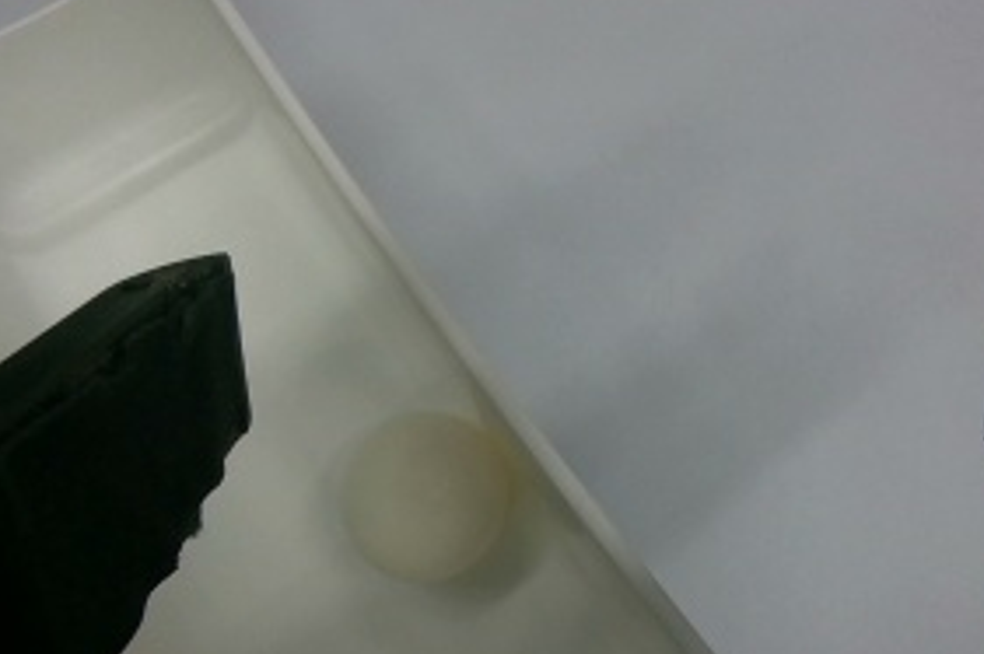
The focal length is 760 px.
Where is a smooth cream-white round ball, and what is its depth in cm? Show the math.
Location: (428, 470)
Edge pixels: (427, 414), (427, 582)
Apparent size = 582 - 414 = 168 px
Actual size ≈ 4.4 cm
Depth = focal length * actual size / apparent size = 760 * 4.4 / 168 = 19.9 cm
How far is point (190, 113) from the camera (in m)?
0.251
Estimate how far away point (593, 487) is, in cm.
20.7
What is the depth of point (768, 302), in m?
0.226
